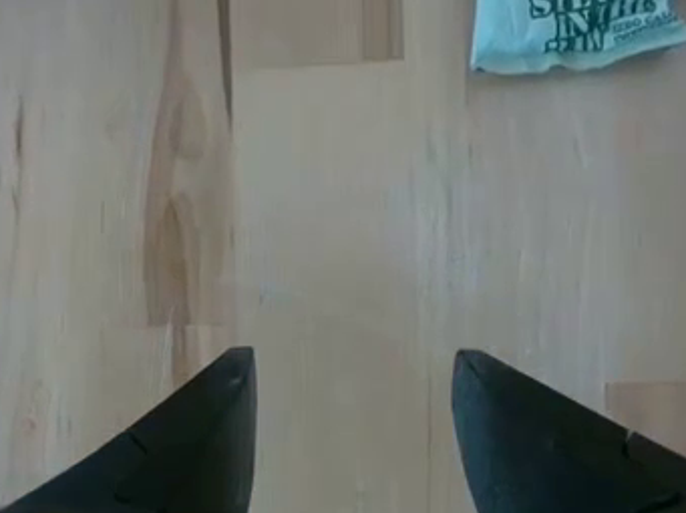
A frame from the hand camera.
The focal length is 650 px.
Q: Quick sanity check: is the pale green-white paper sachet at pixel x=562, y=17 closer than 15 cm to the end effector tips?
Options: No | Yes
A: Yes
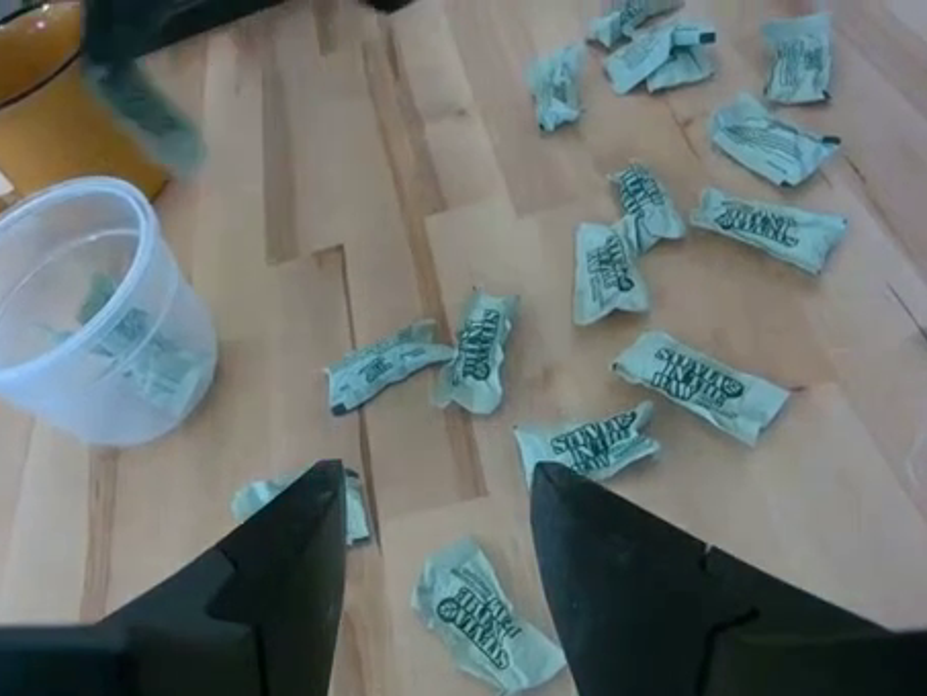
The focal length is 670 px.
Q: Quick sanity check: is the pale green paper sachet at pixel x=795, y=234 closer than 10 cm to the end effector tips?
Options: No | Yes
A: No
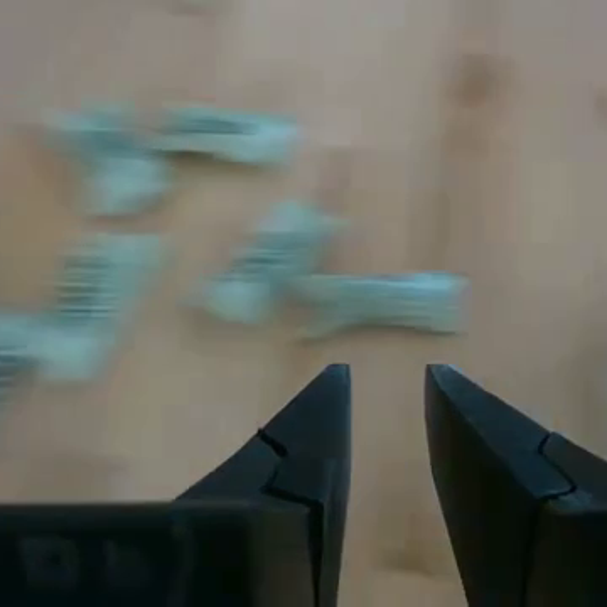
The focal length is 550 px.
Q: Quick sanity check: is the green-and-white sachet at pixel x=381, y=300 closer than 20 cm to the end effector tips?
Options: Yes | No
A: Yes
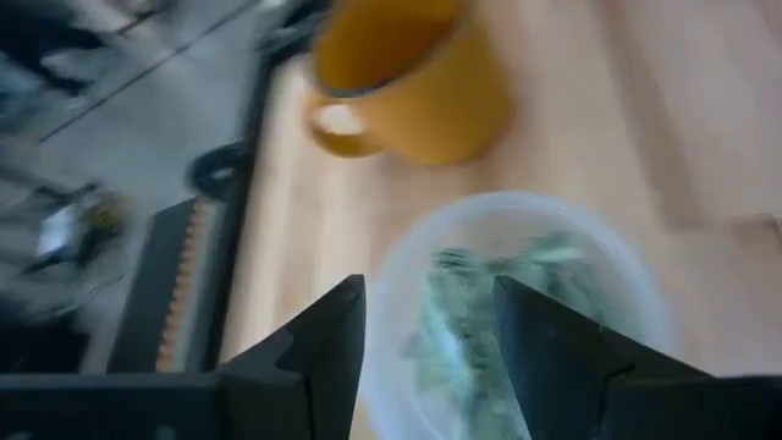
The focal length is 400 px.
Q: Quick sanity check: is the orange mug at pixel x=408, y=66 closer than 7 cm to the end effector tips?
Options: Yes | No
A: No
